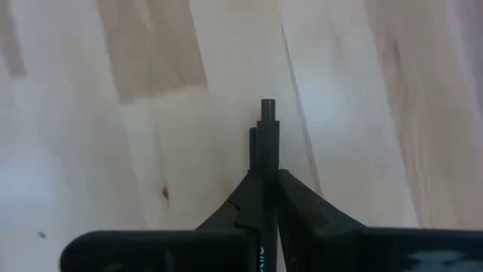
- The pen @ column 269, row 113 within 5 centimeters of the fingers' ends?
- Yes.
